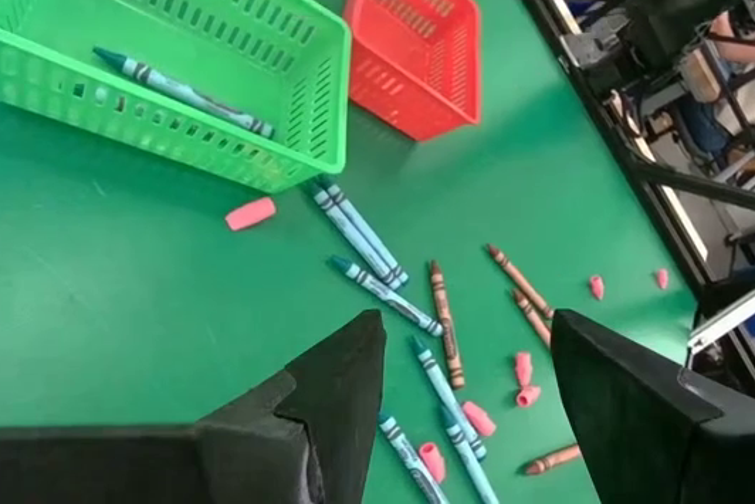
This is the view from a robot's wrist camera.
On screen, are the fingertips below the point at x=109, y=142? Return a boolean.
True.
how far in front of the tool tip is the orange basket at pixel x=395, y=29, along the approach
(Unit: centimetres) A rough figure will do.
Roughly 36 cm.
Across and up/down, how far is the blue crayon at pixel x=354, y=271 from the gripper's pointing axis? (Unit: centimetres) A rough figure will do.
Left: 6 cm / down: 5 cm.
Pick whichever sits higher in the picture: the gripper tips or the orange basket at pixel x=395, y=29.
The orange basket at pixel x=395, y=29.
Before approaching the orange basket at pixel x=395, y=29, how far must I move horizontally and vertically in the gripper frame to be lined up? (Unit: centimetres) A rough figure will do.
Left: 4 cm / up: 10 cm.
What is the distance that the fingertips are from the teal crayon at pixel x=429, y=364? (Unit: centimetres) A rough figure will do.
Roughly 20 cm.
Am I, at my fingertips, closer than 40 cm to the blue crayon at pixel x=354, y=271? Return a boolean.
True
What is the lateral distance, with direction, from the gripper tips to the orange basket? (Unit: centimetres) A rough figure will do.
Left: 4 cm.
